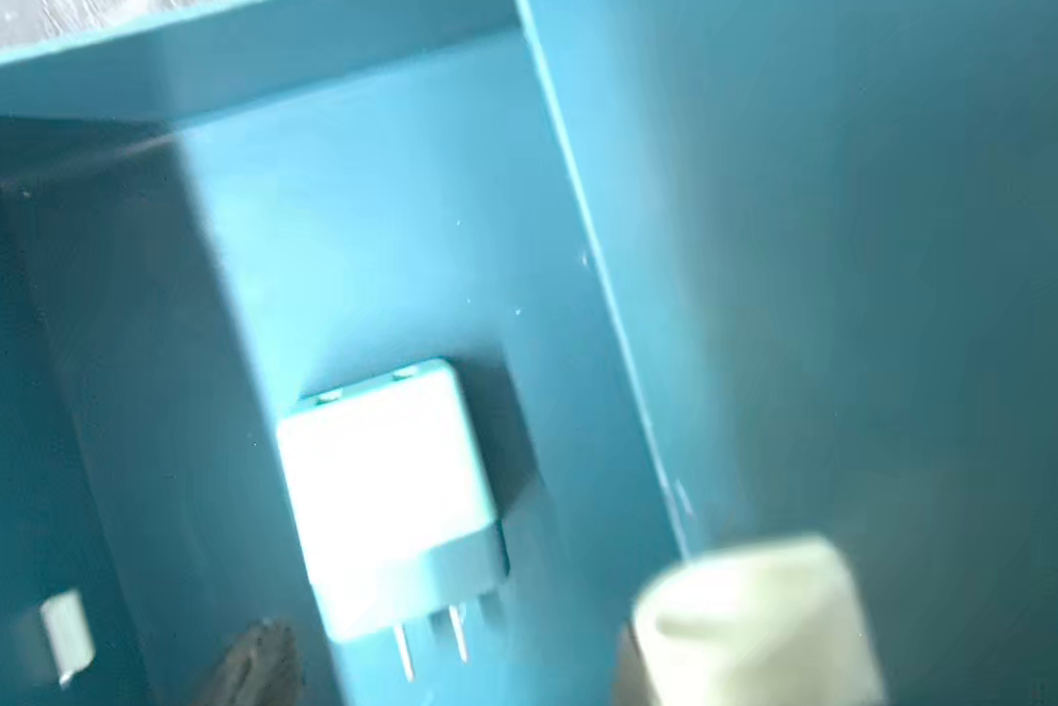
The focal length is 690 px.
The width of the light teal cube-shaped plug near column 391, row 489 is 4.1cm.
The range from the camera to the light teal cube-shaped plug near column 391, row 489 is 14.4cm.
